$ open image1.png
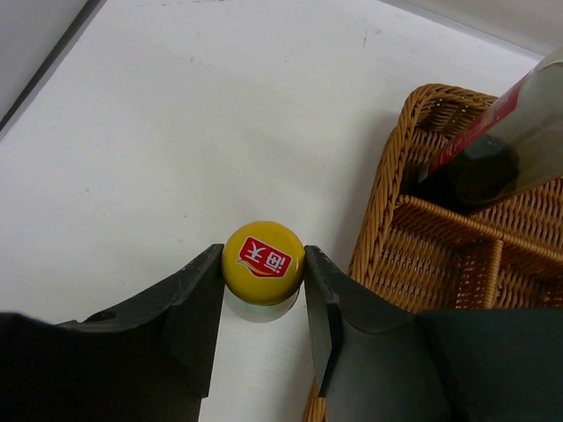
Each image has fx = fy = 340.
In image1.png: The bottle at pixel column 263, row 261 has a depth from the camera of thirteen centimetres.
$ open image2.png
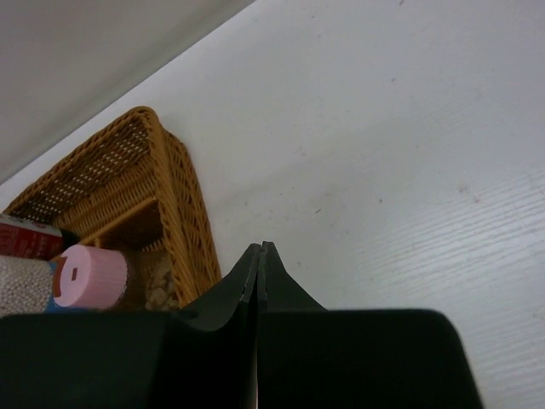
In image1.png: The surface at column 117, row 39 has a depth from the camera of thirty-eight centimetres.
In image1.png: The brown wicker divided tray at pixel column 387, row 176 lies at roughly twenty-eight centimetres from the camera.
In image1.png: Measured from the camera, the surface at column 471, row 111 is thirty-two centimetres away.
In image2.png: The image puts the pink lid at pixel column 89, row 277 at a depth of twenty-four centimetres.
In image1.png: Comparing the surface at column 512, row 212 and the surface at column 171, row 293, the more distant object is the surface at column 512, row 212.
